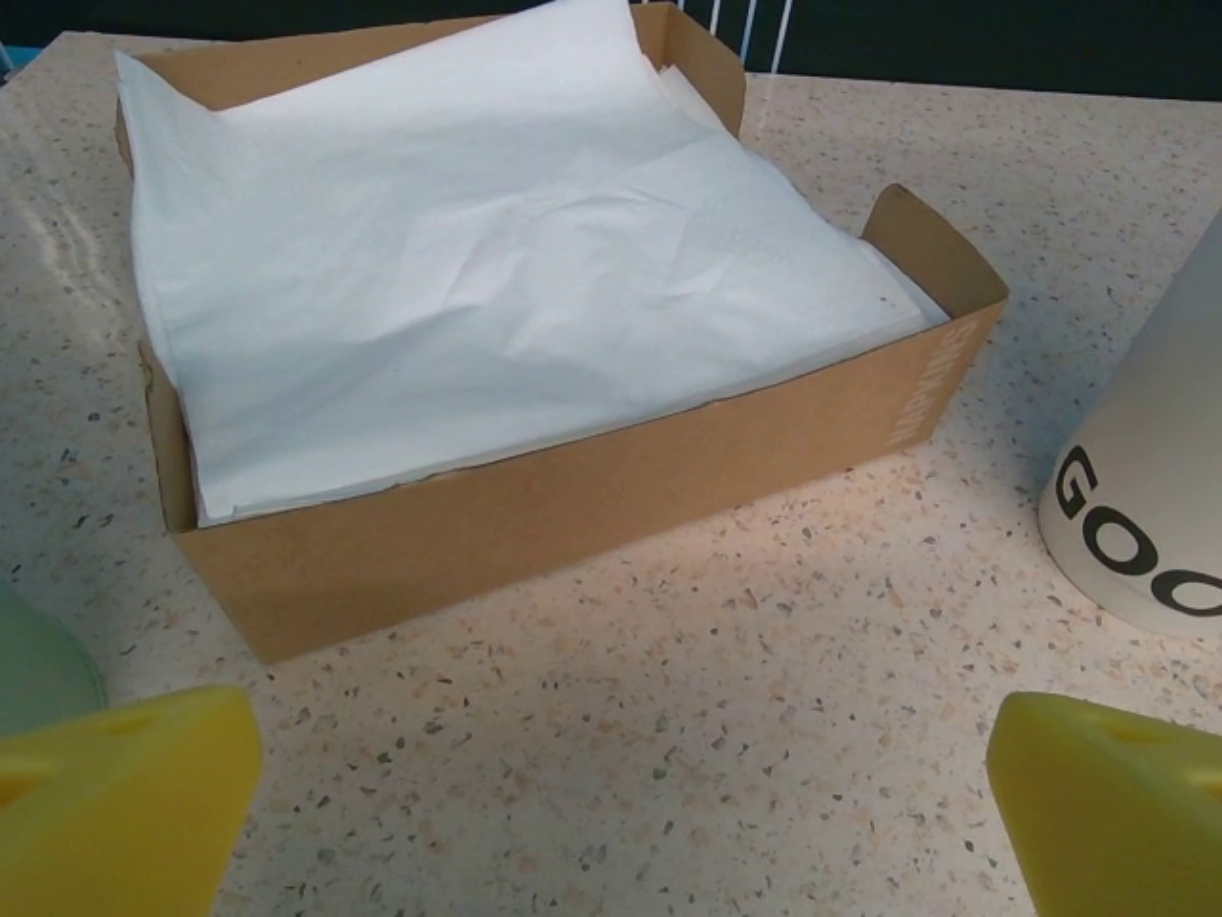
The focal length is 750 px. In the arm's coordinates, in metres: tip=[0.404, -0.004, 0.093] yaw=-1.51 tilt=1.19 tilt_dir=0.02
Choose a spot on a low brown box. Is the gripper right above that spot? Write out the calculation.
Low brown box: pixel (573, 507)
Spot straight below the gripper: (589, 875)
Offset right in the picture ≈ -0.008 m
Offset up in the picture ≈ 0.071 m
Picture right, in the arm's axes = (cos(yaw), sin(yaw)) = (cos(-1.51), sin(-1.51)) = (0.061, -0.998)
Picture up, in the arm's axes = (-sin(yaw), cos(yaw)) = (0.998, 0.061)
Move = offset right × picture right + offset up × picture up = -0.008 × (0.061, -0.998) + 0.071 × (0.998, 0.061) = (0.070, 0.012) m
Goal = tip + move = (0.404, -0.004) + (0.070, 0.012) = (0.474, 0.008) m
Distance to move = √(0.070² + 0.012²) = 0.071 m
Lined up (within 0.02 m)? 0.071 ≥ 0.02, so no
